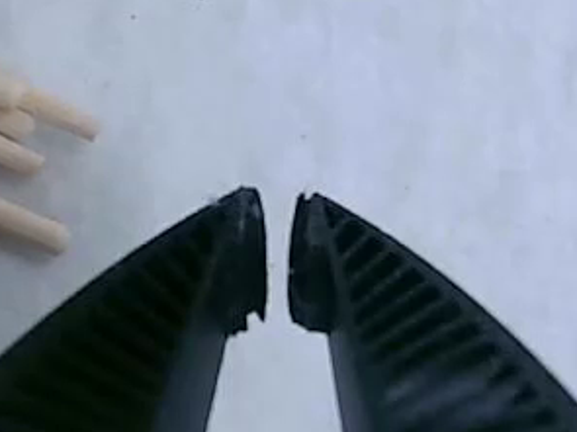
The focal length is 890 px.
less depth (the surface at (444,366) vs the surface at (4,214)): The surface at (444,366).
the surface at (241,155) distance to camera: 0.186 m.
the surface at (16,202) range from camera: 0.171 m.
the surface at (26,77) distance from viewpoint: 0.178 m.
